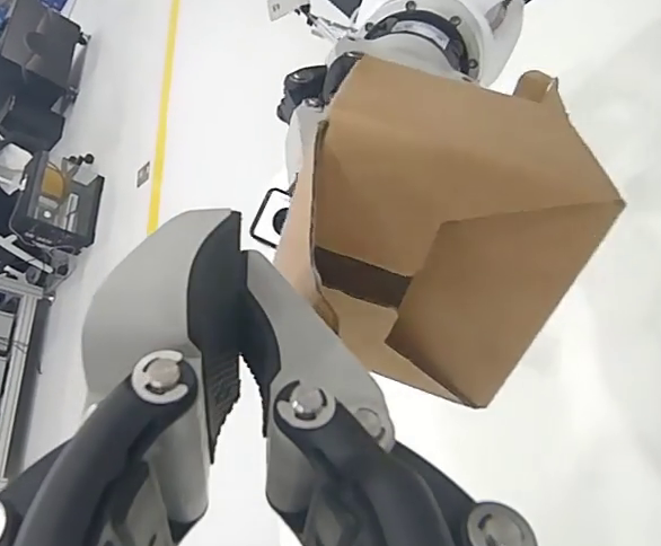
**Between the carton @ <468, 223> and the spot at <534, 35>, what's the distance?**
Roughly 524 millimetres.

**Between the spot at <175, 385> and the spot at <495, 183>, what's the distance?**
Roughly 108 millimetres.

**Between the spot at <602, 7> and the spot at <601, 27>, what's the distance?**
Roughly 23 millimetres.

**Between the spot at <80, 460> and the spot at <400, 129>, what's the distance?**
Roughly 119 millimetres.

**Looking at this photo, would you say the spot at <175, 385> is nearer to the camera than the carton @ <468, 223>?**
Yes.

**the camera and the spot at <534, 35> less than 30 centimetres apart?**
No.

